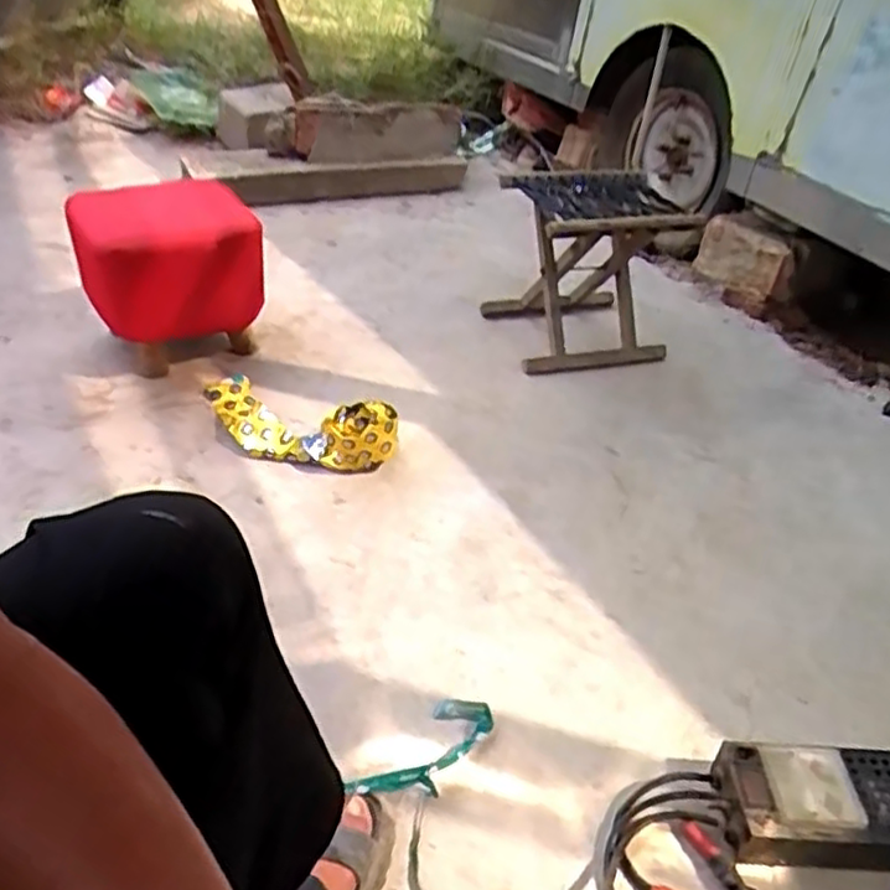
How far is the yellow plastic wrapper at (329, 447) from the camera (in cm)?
128.5
